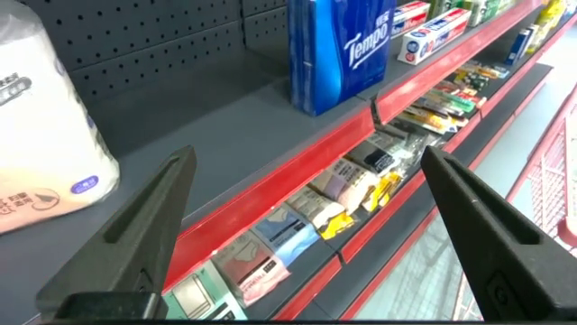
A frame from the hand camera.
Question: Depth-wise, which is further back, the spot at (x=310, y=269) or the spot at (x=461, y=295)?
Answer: the spot at (x=461, y=295)

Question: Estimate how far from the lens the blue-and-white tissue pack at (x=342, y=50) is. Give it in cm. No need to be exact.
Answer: ~36 cm

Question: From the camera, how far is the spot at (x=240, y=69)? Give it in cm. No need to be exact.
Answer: ~53 cm

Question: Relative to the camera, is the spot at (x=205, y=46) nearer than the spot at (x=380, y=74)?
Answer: no

